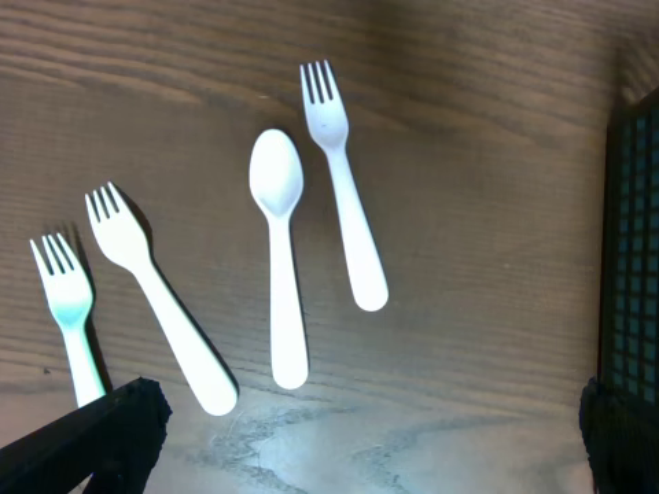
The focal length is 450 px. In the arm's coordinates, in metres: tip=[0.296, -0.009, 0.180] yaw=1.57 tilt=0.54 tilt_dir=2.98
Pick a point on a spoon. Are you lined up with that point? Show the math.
Spoon: pixel (275, 163)
Where the gripper would land: (338, 321)
Error right in the picture ≈ -0.041 m
Error up in the picture ≈ 0.098 m
Picture right, in the arm's axes = (cos(yaw), sin(yaw)) = (cos(1.57), sin(1.57)) = (0.001, 1.000)
Picture up, in the arm's axes = (-sin(yaw), cos(yaw)) = (-1.000, 0.001)
Move = error right × picture right + error up × picture up = -0.041 × (0.001, 1.000) + 0.098 × (-1.000, 0.001) = (-0.098, -0.041) m
New position = tip + move = (0.296, -0.009) + (-0.098, -0.041) = (0.198, -0.050) m
Distance to move = √((-0.098)² + (-0.041)²) = 0.106 m
Lined up (within 0.02 m)? 0.106 ≥ 0.02, so no
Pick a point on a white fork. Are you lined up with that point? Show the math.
White fork: pixel (324, 107)
Where the gripper would land: (338, 321)
Error right in the picture ≈ -0.011 m
Error up in the picture ≈ 0.137 m
Picture right, in the arm's axes = (cos(yaw), sin(yaw)) = (cos(1.57), sin(1.57)) = (0.001, 1.000)
Picture up, in the arm's axes = (-sin(yaw), cos(yaw)) = (-1.000, 0.001)
Move = error right × picture right + error up × picture up = -0.011 × (0.001, 1.000) + 0.137 × (-1.000, 0.001) = (-0.137, -0.011) m
New position = tip + move = (0.296, -0.009) + (-0.137, -0.011) = (0.159, -0.020) m
Distance to move = √((-0.137)² + (-0.011)²) = 0.137 m
Lined up (within 0.02 m)? 0.137 ≥ 0.02, so no
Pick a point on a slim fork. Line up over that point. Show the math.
Slim fork: pixel (65, 280)
Where the gripper would land: (338, 321)
Error right in the picture ≈ -0.166 m
Error up in the picture ≈ 0.024 m
Picture right, in the arm's axes = (cos(yaw), sin(yaw)) = (cos(1.57), sin(1.57)) = (0.001, 1.000)
Picture up, in the arm's axes = (-sin(yaw), cos(yaw)) = (-1.000, 0.001)
Move = error right × picture right + error up × picture up = -0.166 × (0.001, 1.000) + 0.024 × (-1.000, 0.001) = (-0.024, -0.166) m
New position = tip + move = (0.296, -0.009) + (-0.024, -0.166) = (0.272, -0.175) m
Distance to move = √((-0.024)² + (-0.166)²) = 0.168 m
Lined up to begin with (within 0.02 m)? 0.168 ≥ 0.02, so no
